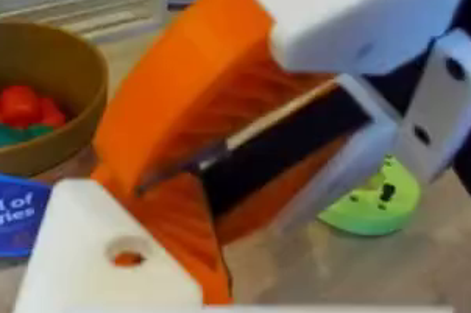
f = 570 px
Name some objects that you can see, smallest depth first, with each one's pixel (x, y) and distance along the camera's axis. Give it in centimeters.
- red toy tomato: [53, 117], 37.3 cm
- green toy slice: [384, 204], 38.7 cm

